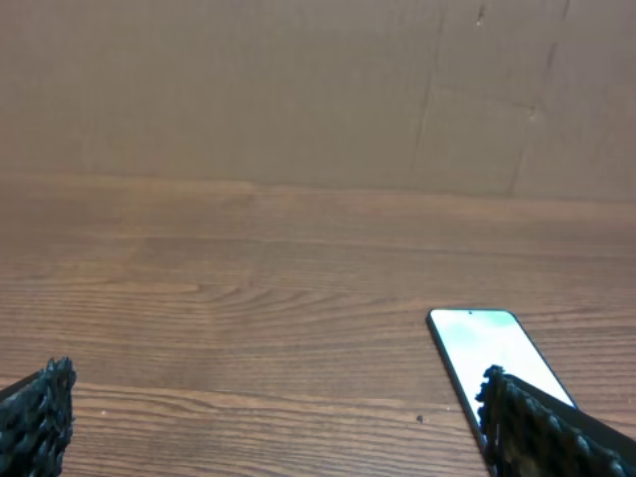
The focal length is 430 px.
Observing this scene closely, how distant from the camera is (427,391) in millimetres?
314

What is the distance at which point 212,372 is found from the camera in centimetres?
31.0

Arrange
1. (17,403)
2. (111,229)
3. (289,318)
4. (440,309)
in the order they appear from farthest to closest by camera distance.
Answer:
(111,229) > (440,309) > (289,318) > (17,403)

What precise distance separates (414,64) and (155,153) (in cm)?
36.1

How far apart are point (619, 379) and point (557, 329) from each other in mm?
58

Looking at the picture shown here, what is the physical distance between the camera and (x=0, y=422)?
0.223 ft

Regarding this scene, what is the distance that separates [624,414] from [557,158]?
0.396 metres

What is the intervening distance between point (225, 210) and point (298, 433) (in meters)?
0.324

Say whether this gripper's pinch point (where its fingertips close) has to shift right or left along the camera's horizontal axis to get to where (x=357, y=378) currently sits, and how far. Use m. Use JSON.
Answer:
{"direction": "right", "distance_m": 0.037}

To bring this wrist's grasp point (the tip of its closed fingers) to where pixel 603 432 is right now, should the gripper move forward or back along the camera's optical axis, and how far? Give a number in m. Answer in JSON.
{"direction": "back", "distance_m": 0.024}

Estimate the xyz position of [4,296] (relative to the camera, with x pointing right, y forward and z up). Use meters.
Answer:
(-0.279, 0.359, -0.051)

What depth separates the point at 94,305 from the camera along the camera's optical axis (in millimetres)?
359

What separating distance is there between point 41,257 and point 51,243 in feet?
0.090

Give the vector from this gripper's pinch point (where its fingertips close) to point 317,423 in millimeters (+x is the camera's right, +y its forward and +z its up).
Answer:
(8, 188, -87)

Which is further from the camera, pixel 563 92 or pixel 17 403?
pixel 563 92

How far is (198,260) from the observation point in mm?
433

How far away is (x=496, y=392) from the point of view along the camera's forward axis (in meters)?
0.097

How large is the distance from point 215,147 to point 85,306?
0.300 metres

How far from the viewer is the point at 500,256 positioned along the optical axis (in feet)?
1.595

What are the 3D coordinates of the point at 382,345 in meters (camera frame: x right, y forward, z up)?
(0.051, 0.352, -0.086)

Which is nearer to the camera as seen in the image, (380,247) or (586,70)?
(380,247)

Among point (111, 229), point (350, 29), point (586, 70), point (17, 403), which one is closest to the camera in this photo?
point (17, 403)

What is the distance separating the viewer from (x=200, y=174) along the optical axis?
0.604 metres

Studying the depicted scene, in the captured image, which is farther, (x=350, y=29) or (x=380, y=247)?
(x=350, y=29)

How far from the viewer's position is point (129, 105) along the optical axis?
0.553 meters

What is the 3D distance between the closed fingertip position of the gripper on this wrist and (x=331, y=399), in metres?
0.220

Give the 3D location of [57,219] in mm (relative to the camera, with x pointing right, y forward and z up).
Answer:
(-308, 483, 23)
